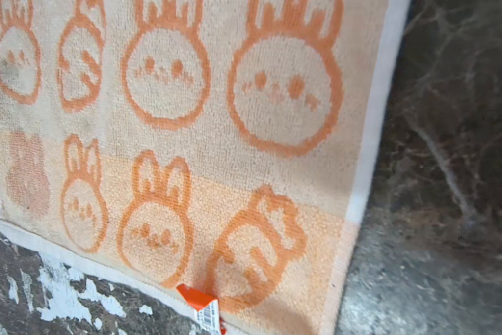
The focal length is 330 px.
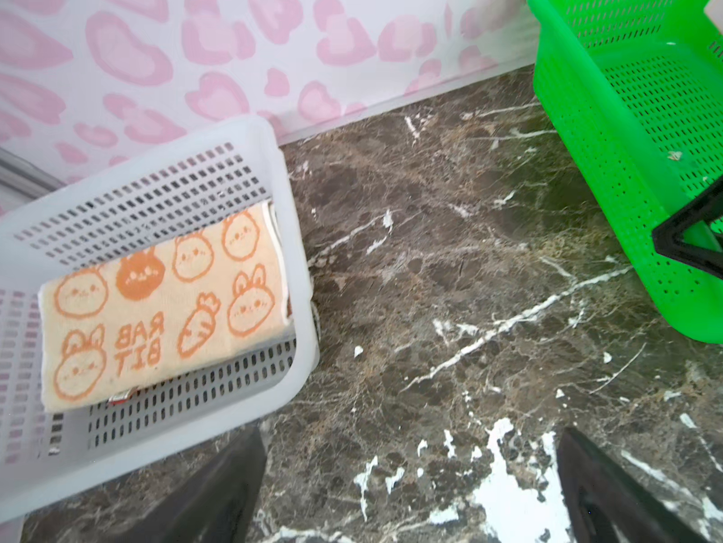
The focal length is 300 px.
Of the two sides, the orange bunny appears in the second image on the left.
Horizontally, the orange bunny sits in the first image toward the left.
